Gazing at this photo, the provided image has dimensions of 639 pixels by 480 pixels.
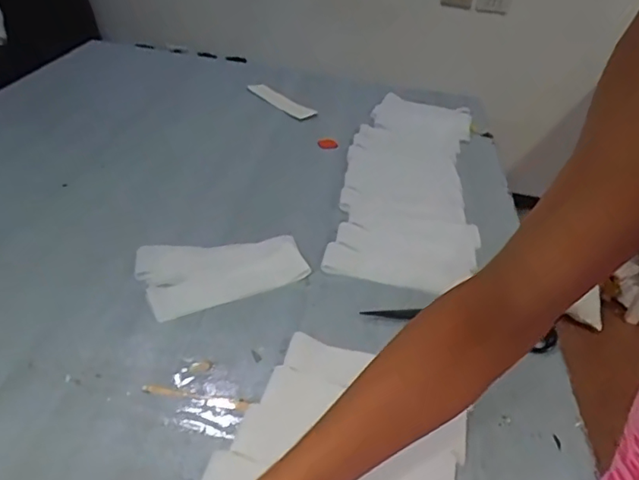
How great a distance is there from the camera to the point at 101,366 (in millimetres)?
691

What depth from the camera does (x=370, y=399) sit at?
370 millimetres

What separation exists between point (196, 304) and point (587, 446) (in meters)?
0.55

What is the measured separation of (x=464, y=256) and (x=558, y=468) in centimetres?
40.5

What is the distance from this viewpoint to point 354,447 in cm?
36.3

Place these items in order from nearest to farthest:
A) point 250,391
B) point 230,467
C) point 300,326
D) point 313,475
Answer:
point 313,475 → point 230,467 → point 250,391 → point 300,326

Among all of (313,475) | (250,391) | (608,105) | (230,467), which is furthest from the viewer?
(250,391)

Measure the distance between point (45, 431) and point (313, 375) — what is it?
31.2 cm

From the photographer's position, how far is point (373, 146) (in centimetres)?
131.7

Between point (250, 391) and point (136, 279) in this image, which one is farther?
point (136, 279)

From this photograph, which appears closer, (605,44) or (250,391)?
(250,391)

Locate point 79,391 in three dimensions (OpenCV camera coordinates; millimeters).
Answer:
(-292, 184, 665)

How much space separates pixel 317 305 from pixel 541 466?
0.36 m

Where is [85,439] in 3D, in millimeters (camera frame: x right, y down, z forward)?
(-263, 224, 613)

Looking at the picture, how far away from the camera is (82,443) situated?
60.7 cm

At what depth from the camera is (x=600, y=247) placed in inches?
12.51

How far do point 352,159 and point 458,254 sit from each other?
0.37 m

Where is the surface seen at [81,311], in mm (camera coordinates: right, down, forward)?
(-338, 101, 775)

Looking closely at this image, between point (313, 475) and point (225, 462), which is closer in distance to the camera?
point (313, 475)

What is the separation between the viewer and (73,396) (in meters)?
0.66

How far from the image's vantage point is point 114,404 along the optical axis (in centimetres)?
66.0

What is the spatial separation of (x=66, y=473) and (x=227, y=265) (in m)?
0.38

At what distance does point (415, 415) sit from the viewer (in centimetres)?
37.4
